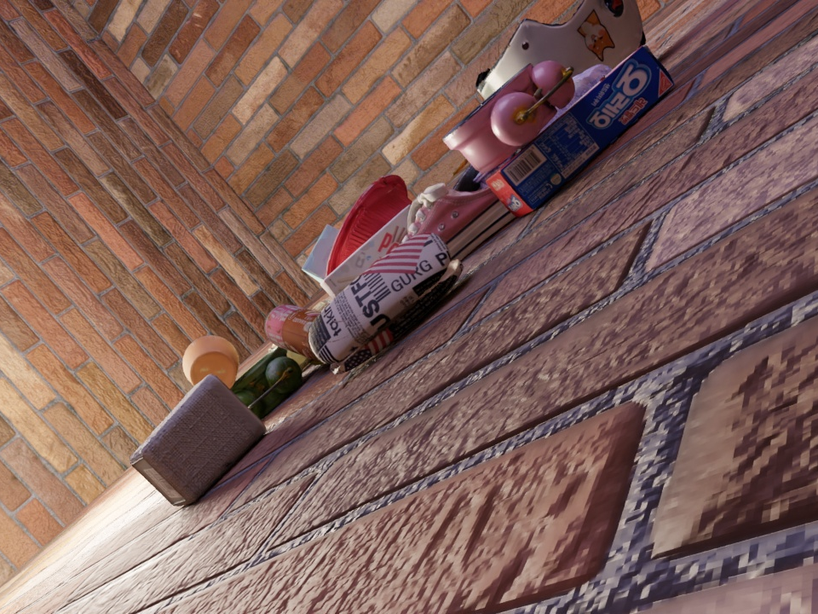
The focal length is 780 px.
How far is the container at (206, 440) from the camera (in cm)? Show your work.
Endpoints: (239, 400), (154, 487)
Actual span ~ 13.4 cm
Span in the image = sqrt((239 - 154)**2 + (487 - 400)**2) = 122 px
Depth = focal length * actual span / span in the image = 780 * 13.4 / 122 = 85.7 cm
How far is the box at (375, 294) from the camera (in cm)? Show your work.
Endpoints: (317, 359), (447, 247)
Actual span ~ 16.4 cm
Span in the image = sqrt((447 - 317)**2 + (359 - 247)**2) = 172 px
Depth = focal length * actual span / span in the image = 780 * 16.4 / 172 = 74.4 cm
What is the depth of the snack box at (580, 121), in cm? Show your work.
Endpoints: (502, 201), (661, 63)
Actual span ~ 22.0 cm
Span in the image = sqrt((661 - 502)**2 + (201 - 63)**2) = 211 px
Depth = focal length * actual span / span in the image = 780 * 22.0 / 211 = 81.3 cm
